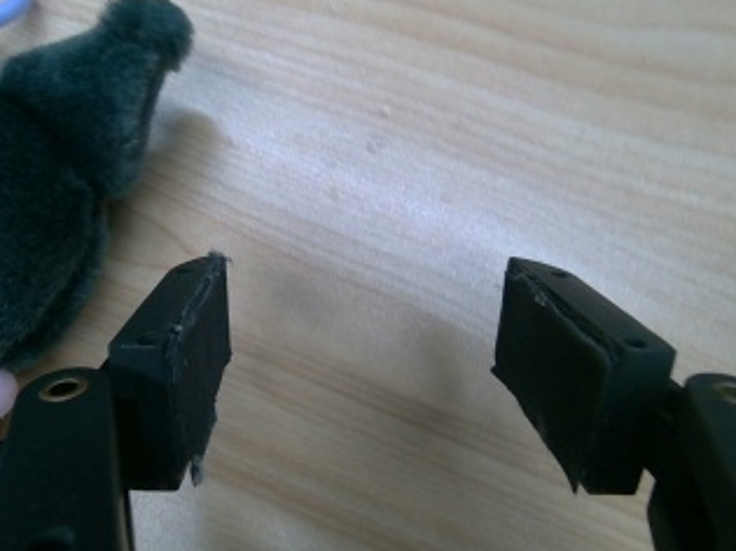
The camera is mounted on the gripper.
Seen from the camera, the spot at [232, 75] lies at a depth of 0.129 m.
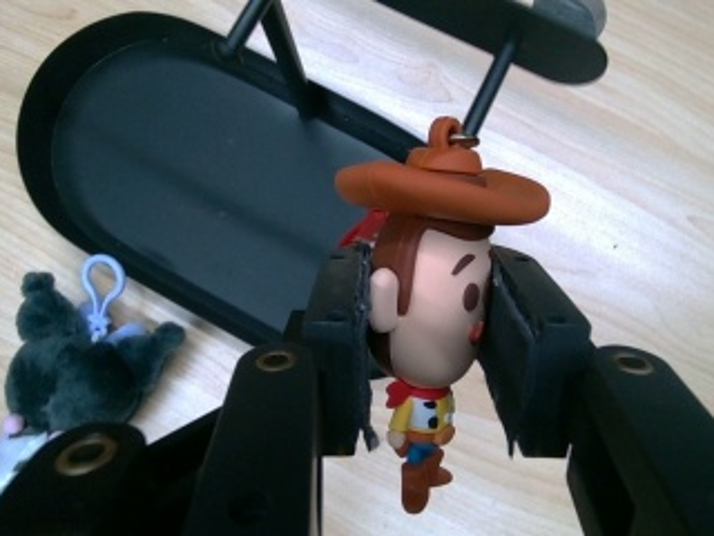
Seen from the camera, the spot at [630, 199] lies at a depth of 0.303 m.
